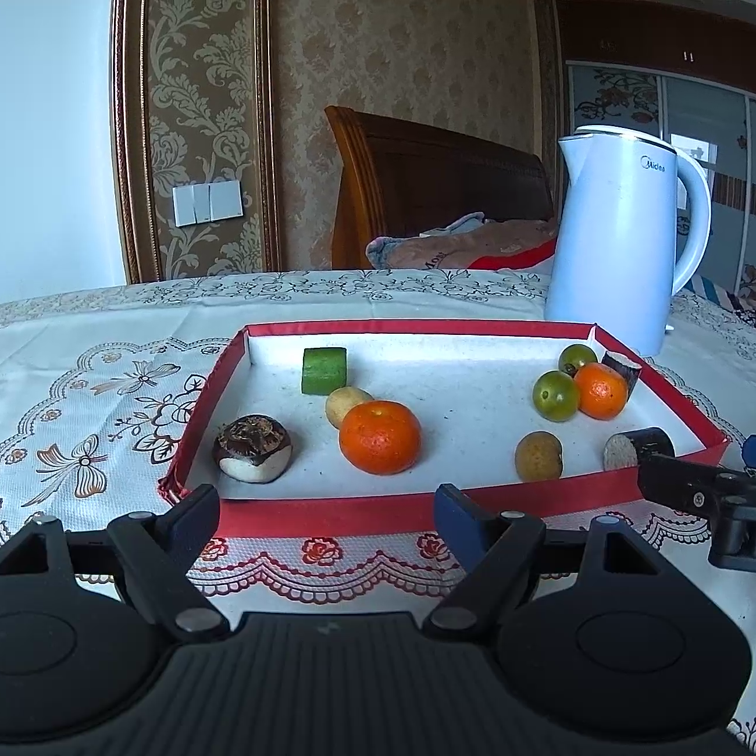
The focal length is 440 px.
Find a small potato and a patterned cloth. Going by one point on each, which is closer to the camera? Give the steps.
Small potato: pixel (342, 400), depth: about 25.6 cm
Patterned cloth: pixel (52, 405), depth: about 30.3 cm
Comparison: 25.6 < 30.3
Closer: small potato
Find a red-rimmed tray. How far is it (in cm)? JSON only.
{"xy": [465, 376], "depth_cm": 32.3}
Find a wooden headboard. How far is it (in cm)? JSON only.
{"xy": [410, 179], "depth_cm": 127.0}
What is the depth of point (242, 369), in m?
0.322
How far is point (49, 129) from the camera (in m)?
0.627
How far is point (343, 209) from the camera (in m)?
1.181
